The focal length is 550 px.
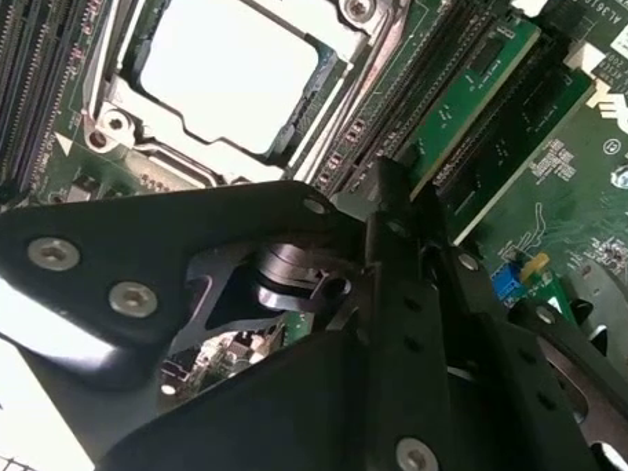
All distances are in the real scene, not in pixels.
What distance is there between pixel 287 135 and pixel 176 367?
0.371ft

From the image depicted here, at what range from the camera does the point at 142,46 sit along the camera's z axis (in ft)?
0.53

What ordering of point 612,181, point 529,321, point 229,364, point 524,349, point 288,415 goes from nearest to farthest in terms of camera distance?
point 288,415 → point 524,349 → point 529,321 → point 612,181 → point 229,364

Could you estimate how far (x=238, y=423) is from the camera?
0.227 feet

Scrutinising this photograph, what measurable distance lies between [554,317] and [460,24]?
84 mm

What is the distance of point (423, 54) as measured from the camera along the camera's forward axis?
0.15m

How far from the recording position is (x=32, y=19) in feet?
0.54

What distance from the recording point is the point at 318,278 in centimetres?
11.9

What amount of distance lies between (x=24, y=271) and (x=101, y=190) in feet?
0.43

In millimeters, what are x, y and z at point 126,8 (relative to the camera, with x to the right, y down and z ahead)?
(-53, -65, 158)

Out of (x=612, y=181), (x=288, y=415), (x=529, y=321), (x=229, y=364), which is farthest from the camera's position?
(x=229, y=364)

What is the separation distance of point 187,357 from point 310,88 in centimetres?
12.6

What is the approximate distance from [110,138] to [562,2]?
14.2cm

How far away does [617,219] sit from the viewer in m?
0.17

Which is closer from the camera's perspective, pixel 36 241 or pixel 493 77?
pixel 36 241

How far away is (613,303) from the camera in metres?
0.14

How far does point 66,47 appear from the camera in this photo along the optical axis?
0.17m

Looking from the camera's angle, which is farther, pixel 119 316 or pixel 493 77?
pixel 493 77

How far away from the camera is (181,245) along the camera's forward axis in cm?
9.0

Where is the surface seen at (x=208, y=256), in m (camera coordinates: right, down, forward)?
(-0.018, 0.004, 0.094)

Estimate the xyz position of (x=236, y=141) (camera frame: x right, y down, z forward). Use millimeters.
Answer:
(-24, -29, 171)

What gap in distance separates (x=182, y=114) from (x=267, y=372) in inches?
4.41

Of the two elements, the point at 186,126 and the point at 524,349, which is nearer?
the point at 524,349
